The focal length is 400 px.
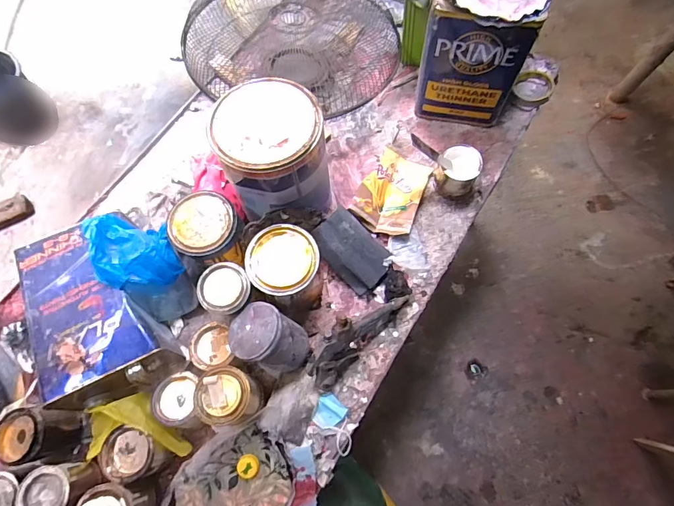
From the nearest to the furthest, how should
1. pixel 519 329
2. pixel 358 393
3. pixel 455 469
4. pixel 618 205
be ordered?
pixel 358 393, pixel 455 469, pixel 519 329, pixel 618 205

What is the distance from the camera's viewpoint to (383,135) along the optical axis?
80.2 centimetres

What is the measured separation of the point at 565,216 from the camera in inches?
57.86

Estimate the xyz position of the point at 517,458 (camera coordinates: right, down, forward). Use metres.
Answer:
(0.563, 0.637, 1.240)

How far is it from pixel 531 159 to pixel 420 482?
1.28 meters

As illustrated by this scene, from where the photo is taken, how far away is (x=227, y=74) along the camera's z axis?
842 millimetres

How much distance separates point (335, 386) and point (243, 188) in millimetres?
342

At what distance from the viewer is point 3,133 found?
1689 mm

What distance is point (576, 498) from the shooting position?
1.21m

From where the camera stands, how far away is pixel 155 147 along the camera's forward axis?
804mm

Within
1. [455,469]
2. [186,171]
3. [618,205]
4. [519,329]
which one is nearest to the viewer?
[186,171]

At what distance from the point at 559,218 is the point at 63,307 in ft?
4.96

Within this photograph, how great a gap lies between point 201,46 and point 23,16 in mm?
1779

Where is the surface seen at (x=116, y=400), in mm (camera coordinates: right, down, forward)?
(-318, 212, 584)

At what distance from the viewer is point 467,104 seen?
75.4 cm

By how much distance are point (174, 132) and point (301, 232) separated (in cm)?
41.5

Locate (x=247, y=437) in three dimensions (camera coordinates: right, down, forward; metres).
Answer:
(-0.133, 0.272, 0.598)

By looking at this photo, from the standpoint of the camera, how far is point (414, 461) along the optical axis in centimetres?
123.0

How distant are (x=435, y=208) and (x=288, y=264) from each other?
32.1cm

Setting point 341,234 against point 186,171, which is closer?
point 341,234

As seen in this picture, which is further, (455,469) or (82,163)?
(82,163)

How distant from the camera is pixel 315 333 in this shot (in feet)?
2.23
